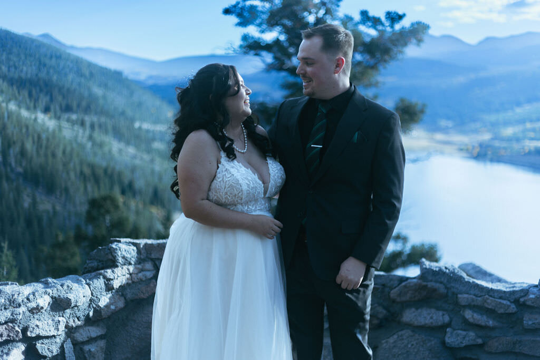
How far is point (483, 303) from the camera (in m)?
2.37
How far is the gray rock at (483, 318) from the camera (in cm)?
239.1
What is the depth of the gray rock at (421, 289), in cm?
257.0
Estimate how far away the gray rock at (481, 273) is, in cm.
325.2
